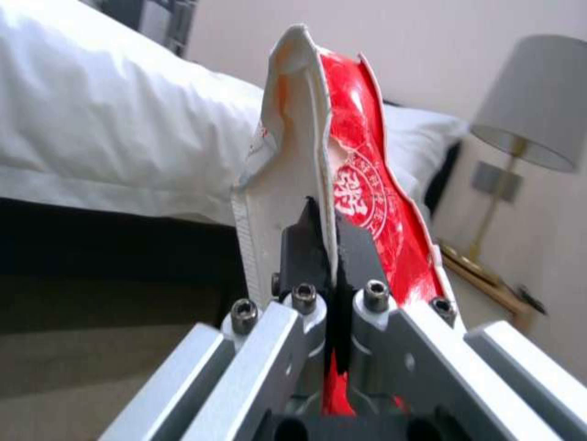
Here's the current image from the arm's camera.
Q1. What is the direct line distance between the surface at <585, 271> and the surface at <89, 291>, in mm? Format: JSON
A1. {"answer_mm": 1641}

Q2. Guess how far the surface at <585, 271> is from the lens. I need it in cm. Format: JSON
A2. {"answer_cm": 105.2}

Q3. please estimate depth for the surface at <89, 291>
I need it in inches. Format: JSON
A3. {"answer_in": 33.5}

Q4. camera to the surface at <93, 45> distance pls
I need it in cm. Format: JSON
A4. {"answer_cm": 45.9}

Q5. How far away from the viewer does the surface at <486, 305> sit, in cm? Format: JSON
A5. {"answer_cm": 90.4}

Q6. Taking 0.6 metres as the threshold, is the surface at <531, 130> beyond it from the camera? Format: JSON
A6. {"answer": true}

